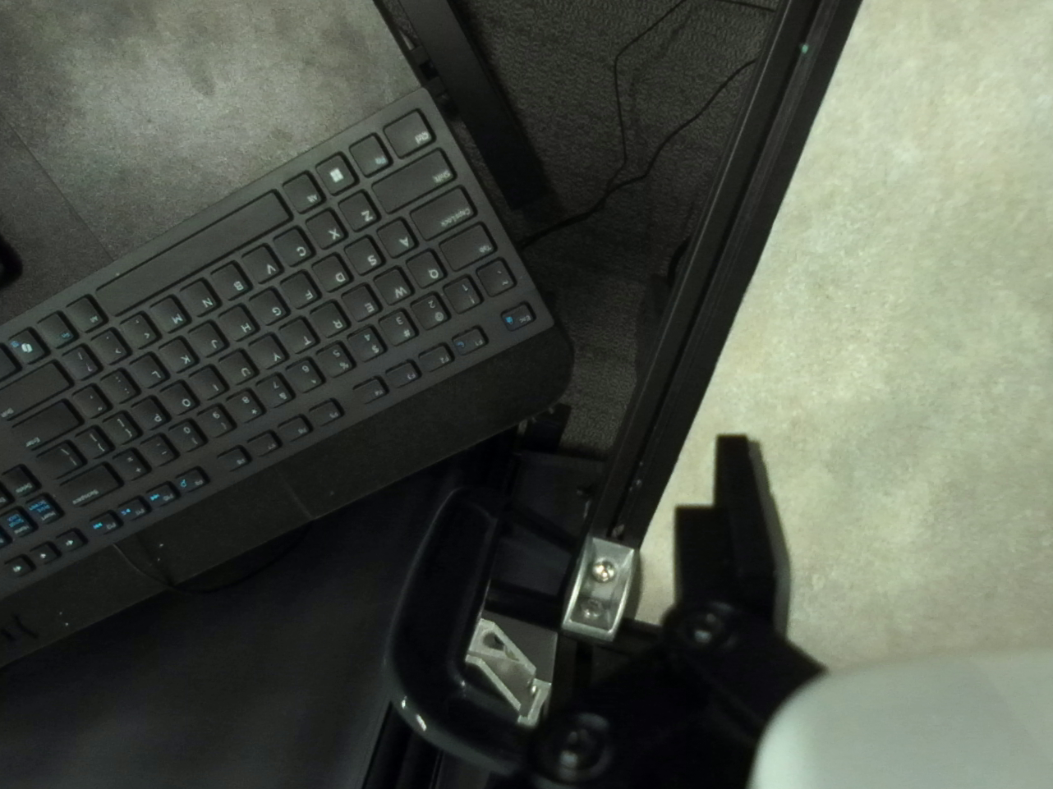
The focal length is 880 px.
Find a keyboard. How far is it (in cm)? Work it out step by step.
Location: (335, 292)
Edges: (93, 274), (215, 494)
Size in the image = sqrt((215 - 93)^2 + (494 - 274)^2) = 252 px
Physical size ≈ 12.7 cm
Depth = focal length * physical size / size in the image = 880 * 12.7 / 252 = 44.3 cm
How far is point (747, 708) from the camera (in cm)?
9.5
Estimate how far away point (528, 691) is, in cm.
29.5
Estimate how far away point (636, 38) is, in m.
1.062
